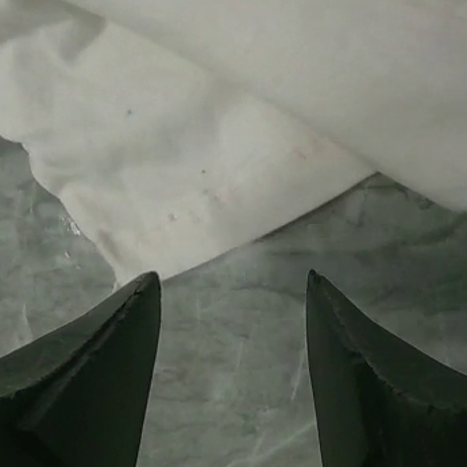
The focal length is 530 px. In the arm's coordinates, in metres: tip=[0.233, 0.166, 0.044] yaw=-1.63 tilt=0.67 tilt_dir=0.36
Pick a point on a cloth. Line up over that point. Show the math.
Cloth: pixel (201, 69)
Where the gripper would land: (266, 251)
Offset right in the picture ≈ -0.021 m
Offset up in the picture ≈ 0.059 m
Picture right, in the arm's axes = (cos(yaw), sin(yaw)) = (cos(-1.63), sin(-1.63)) = (-0.059, -0.998)
Picture up, in the arm's axes = (-sin(yaw), cos(yaw)) = (0.998, -0.059)
Move = offset right × picture right + offset up × picture up = -0.021 × (-0.059, -0.998) + 0.059 × (0.998, -0.059) = (0.060, 0.017) m
Target = tip + move = (0.233, 0.166) + (0.060, 0.017) = (0.293, 0.183) m
Length of the move = √(0.060² + 0.017²) = 0.062 m
Already lined up (within 0.02 m)? 0.062 ≥ 0.02, so no
